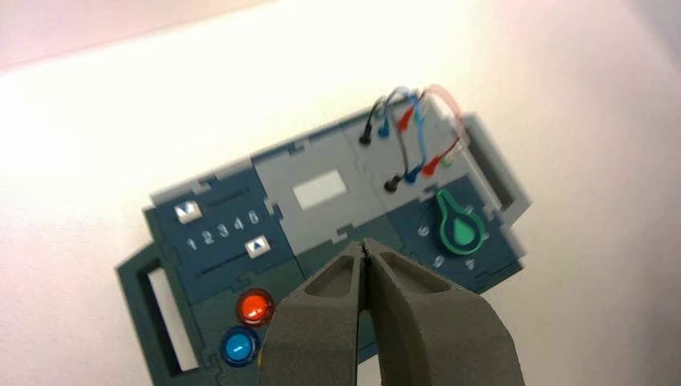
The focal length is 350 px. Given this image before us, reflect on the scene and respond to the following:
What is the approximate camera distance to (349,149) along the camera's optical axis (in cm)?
36.4

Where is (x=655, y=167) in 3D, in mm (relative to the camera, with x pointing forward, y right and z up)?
(501, 460, 39)

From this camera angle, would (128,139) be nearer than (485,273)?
No

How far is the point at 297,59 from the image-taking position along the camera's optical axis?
49.8cm

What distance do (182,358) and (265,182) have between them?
0.596 feet

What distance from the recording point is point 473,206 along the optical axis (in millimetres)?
358

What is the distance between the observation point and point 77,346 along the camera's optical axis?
36.1 centimetres

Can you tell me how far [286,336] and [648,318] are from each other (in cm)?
55.2

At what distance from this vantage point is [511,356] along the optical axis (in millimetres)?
70

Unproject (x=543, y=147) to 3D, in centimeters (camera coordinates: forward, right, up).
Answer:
(49.4, 29.1, 6.7)

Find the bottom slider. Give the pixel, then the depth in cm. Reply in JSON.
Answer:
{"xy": [258, 247], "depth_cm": 32.1}

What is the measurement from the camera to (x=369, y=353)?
1.026 feet

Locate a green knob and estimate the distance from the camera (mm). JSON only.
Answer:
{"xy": [461, 230], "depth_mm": 328}

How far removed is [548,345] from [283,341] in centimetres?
45.3

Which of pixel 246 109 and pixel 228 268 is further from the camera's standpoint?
pixel 246 109

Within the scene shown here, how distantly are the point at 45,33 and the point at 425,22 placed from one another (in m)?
0.51

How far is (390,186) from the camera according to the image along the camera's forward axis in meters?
0.35

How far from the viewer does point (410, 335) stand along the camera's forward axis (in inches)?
3.04

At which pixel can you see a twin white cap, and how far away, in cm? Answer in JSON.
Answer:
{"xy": [189, 211], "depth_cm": 32.1}
